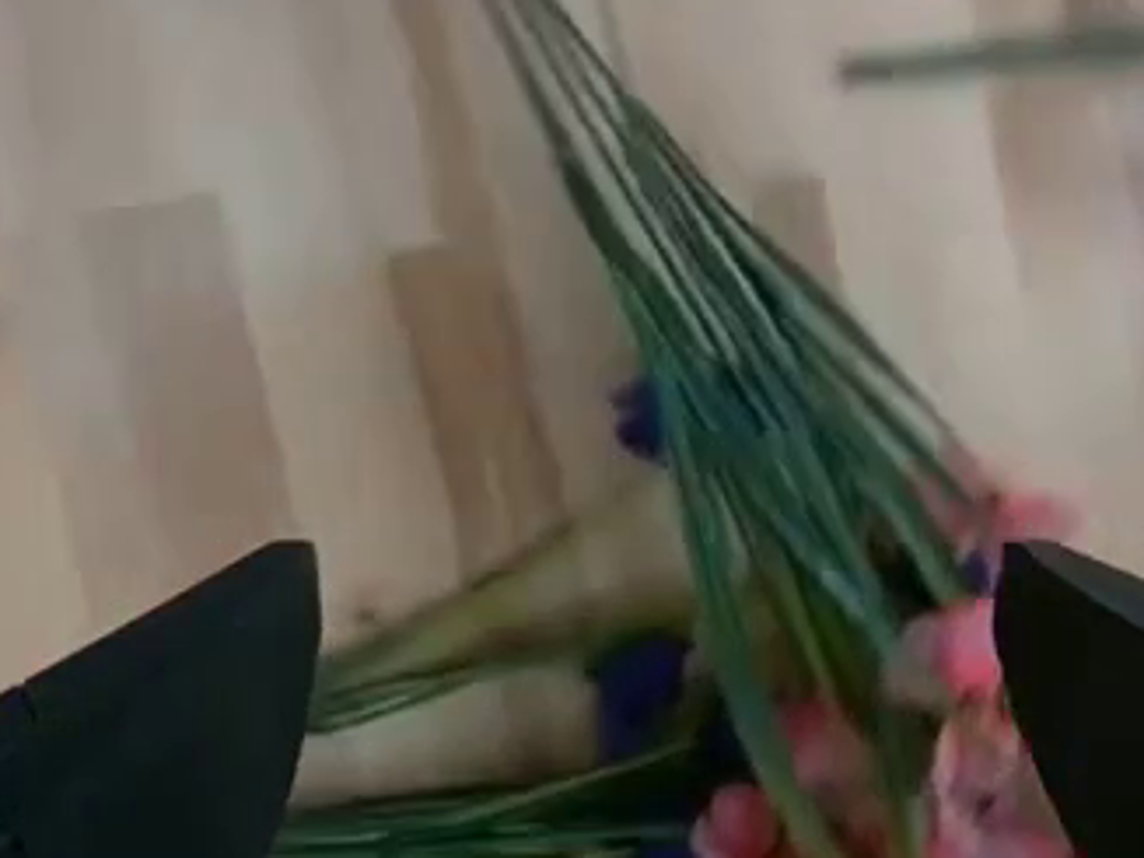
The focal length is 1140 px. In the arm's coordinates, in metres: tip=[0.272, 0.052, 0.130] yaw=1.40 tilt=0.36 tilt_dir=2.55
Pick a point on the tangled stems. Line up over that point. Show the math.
Tangled stems: at (694, 453)
Spot straight below the gripper: (528, 469)
Gap right in the image ≈ 0.036 m
Gap up in the image ≈ 0.004 m
Image right, in the arm's axes = (cos(yaw), sin(yaw)) = (cos(1.40), sin(1.40)) = (0.170, 0.985)
Image up, in the arm's axes = (-sin(yaw), cos(yaw)) = (-0.985, 0.170)
Move = gap right × image right + gap up × image up = 0.036 × (0.170, 0.985) + 0.004 × (-0.985, 0.170) = (0.002, 0.036) m
New position = tip + move = (0.272, 0.052) + (0.002, 0.036) = (0.274, 0.088) m
Length of the move = √(0.002² + 0.036²) = 0.036 m
Lined up to begin with (within 0.02 m)? 0.036 ≥ 0.02, so no
